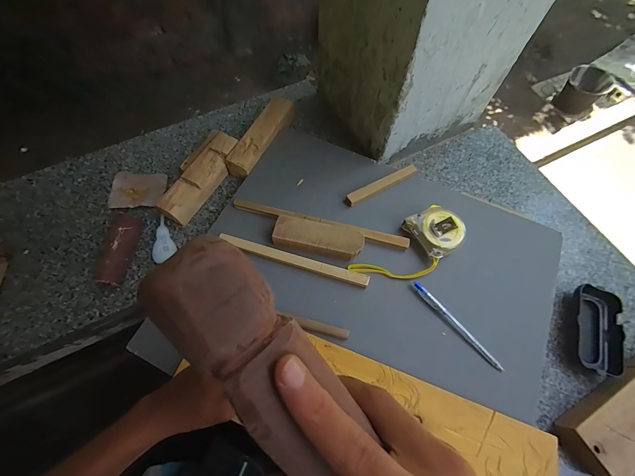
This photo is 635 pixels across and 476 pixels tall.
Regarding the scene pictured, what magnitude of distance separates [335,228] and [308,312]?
115mm

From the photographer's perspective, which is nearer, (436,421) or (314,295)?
(436,421)

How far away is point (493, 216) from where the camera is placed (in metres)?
0.449

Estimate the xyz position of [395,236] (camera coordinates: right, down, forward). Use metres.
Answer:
(0.108, -0.002, 0.411)

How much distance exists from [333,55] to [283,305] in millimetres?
391

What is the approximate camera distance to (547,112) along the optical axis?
6.643ft

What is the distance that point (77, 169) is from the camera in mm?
498

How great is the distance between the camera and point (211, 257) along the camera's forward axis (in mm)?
105

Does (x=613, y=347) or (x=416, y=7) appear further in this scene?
(x=613, y=347)

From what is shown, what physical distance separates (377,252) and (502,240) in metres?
0.193

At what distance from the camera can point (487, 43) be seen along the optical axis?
362 millimetres

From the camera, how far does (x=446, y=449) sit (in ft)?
0.394

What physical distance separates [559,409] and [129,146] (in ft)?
2.417

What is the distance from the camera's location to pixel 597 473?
31.0 centimetres

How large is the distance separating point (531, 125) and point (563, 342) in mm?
2146

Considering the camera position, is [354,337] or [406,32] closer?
[406,32]

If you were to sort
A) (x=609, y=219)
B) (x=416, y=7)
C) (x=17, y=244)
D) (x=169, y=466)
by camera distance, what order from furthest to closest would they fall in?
1. (x=609, y=219)
2. (x=17, y=244)
3. (x=169, y=466)
4. (x=416, y=7)

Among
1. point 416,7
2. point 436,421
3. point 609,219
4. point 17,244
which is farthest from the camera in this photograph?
point 609,219

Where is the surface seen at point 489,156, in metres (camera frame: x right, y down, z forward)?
(0.301, -0.143, 0.517)

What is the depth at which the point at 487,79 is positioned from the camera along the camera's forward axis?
0.429m

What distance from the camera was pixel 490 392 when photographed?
1.154 feet

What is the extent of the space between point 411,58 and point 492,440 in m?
0.415

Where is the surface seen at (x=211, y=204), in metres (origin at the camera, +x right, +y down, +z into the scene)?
(-0.168, -0.052, 0.468)
